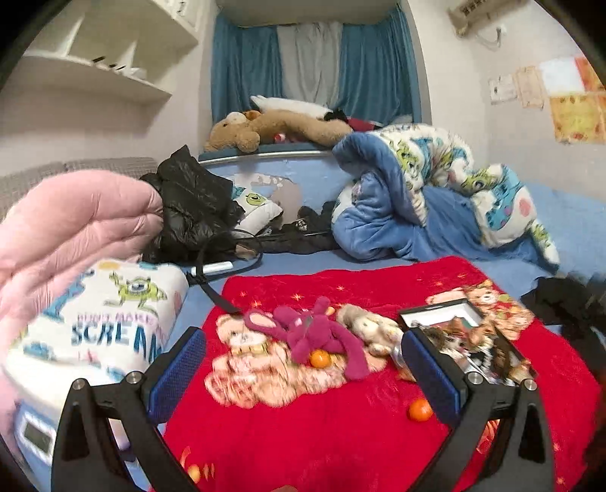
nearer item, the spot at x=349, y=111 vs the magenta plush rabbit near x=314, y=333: the magenta plush rabbit near x=314, y=333
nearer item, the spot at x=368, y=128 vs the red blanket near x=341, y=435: the red blanket near x=341, y=435
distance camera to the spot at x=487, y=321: 39.1 cm
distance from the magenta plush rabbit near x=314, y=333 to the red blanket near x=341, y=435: 20.8 cm
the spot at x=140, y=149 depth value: 115.7 cm
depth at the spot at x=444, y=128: 109.8 cm
